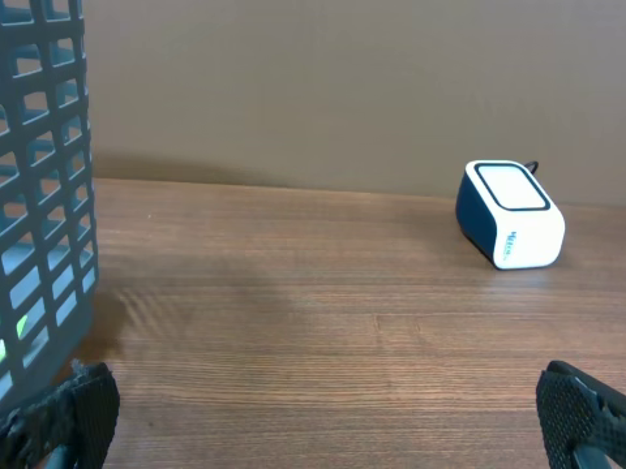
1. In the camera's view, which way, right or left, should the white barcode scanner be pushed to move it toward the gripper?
Left
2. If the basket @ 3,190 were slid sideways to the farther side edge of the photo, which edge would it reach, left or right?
Right
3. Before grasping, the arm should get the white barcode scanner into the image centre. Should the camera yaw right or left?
Right
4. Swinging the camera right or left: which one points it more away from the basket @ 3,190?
Right
